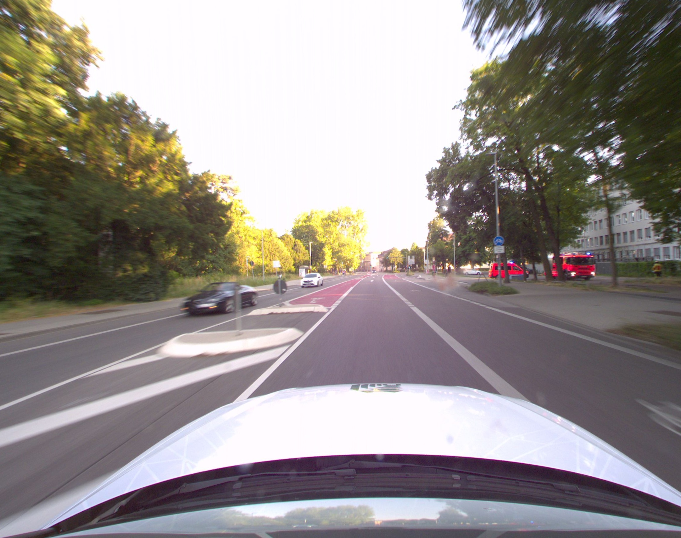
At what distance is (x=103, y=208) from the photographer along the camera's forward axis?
48.5 feet

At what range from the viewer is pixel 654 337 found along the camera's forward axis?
544 centimetres

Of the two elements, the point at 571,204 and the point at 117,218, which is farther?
the point at 571,204

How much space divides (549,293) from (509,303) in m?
3.79

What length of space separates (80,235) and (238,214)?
49812mm

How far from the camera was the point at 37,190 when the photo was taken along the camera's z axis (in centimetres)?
1477

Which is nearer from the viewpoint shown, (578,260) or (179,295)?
(179,295)

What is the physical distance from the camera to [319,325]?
28.9 ft

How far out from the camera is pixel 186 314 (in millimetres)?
13971

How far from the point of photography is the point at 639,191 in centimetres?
606

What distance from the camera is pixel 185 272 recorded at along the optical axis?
50690 mm

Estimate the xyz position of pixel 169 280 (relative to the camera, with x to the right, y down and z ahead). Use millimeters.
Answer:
(-10932, 767, 21448)

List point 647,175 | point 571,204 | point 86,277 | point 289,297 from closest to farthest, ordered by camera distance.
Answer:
1. point 647,175
2. point 289,297
3. point 86,277
4. point 571,204

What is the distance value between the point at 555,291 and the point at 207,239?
2020 centimetres

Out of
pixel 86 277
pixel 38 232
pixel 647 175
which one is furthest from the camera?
pixel 86 277

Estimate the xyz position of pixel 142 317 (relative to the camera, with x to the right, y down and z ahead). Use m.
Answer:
(-8.12, 1.99, 13.86)

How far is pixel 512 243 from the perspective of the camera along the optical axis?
25386mm

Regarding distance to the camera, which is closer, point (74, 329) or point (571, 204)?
point (74, 329)

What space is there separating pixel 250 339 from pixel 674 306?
1305 cm

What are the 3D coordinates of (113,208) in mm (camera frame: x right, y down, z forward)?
(-9932, -2647, 14871)

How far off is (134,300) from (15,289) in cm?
460

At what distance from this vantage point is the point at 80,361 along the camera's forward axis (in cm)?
665

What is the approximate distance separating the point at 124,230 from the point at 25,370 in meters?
14.3
